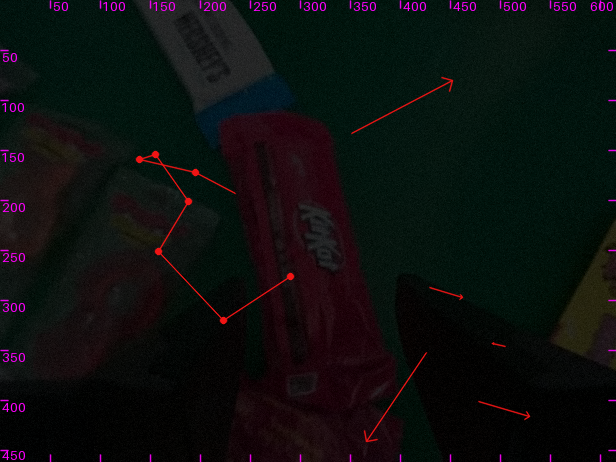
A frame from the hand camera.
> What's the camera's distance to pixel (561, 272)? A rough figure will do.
about 14 centimeters
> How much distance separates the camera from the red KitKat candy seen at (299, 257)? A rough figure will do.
about 12 centimeters
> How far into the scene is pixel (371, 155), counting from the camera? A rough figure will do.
about 14 centimeters
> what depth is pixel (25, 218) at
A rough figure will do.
about 12 centimeters
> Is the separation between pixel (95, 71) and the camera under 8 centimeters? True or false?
false
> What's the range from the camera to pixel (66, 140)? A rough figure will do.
about 13 centimeters
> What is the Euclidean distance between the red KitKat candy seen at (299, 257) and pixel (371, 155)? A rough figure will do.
about 5 centimeters
